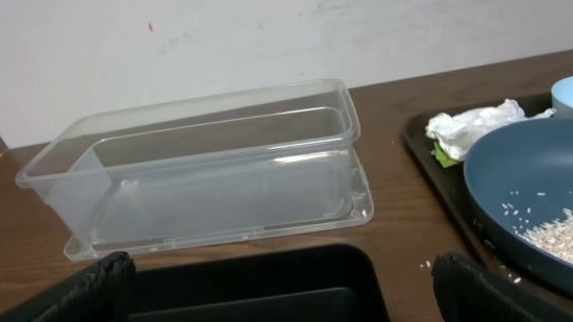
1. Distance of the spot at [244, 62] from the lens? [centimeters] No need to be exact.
Looks like 57 cm.
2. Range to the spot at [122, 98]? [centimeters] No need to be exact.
I'd say 59 cm.
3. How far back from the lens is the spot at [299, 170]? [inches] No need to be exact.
12 in or so.
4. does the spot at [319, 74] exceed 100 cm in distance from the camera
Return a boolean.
False
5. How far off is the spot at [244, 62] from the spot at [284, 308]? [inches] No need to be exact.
~17 in
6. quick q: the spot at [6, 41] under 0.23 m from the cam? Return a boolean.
False
